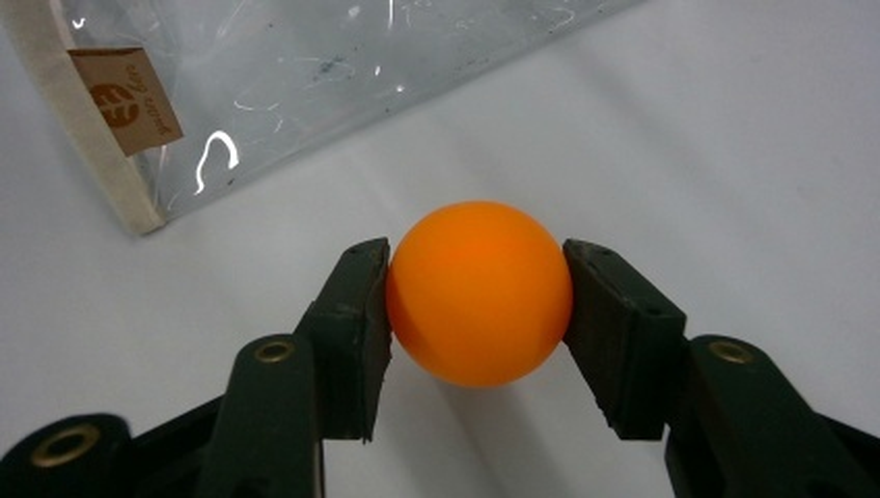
[request] The tan label is where the orange ball needs to go. Does it have to move closer to the camera or farther from the camera?
[reply] farther
[request] Ignoring horizontal offset, is the tan label down or up from the orange ball in the frame?
[reply] up
[request] Toward which side of the frame must the orange ball be moved to get to the tan label? Say left or right.
[reply] left
